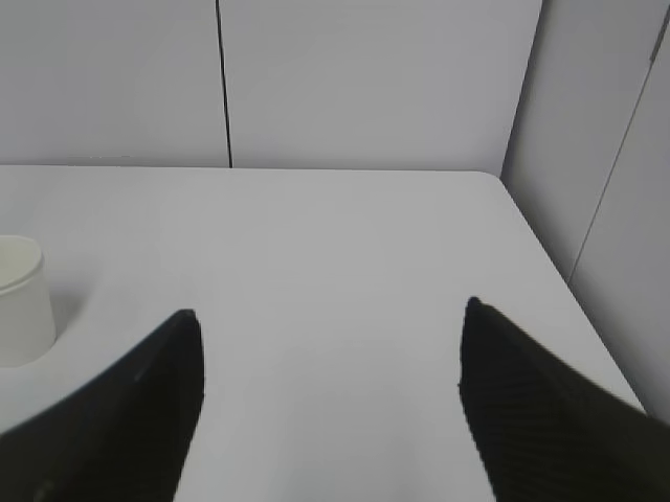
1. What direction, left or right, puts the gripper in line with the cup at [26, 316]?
left
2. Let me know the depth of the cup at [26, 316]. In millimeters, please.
383
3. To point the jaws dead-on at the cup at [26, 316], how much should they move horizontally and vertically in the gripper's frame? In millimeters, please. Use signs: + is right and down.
(-222, 142)
